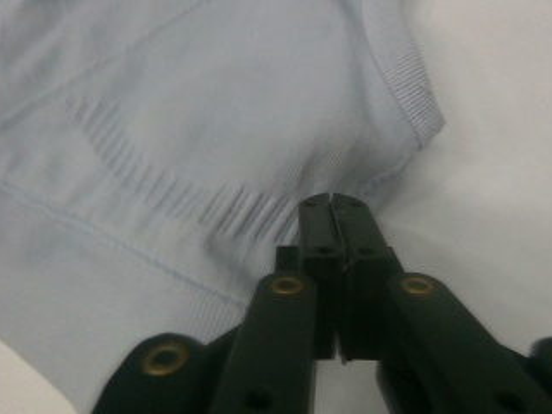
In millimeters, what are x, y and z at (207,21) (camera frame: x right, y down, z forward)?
(-38, -105, 212)

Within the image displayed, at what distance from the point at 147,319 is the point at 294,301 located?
0.088 m

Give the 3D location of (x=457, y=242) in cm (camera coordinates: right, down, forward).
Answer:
(6.7, 1.3, 13.4)

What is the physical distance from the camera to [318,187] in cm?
14.5

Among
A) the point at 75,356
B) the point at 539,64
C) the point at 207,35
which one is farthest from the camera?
the point at 207,35

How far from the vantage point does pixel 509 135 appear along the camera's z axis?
0.489ft

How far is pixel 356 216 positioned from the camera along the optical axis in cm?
9.3

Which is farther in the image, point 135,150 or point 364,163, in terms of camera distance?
point 135,150

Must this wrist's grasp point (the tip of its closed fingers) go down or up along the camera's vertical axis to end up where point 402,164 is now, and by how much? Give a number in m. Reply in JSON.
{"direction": "up", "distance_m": 0.023}

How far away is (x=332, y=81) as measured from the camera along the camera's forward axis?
0.168 meters

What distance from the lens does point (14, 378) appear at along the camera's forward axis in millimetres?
148

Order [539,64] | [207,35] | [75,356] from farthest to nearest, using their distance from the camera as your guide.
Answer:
[207,35] → [539,64] → [75,356]

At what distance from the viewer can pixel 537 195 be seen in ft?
0.446

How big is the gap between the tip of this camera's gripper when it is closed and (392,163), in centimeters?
4.8

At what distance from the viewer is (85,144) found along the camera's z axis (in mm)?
193

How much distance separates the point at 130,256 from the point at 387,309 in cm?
12.0

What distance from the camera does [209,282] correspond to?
135 mm

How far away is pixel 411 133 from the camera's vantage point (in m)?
0.142

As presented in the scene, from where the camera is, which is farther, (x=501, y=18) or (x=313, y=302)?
(x=501, y=18)

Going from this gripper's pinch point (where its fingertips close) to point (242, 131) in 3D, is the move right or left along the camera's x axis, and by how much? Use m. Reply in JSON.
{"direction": "left", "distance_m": 0.029}

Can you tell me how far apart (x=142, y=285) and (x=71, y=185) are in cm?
7.2

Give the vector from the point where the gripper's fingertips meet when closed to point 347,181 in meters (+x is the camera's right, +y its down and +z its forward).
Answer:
(0.014, -0.016, 0.031)

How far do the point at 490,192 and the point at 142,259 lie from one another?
140 millimetres

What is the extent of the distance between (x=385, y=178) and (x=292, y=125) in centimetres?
4.9

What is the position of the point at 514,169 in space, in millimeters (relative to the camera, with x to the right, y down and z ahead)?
(94, -15, 142)

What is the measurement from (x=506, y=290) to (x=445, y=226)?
2.9 centimetres

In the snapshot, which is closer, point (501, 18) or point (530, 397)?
point (530, 397)
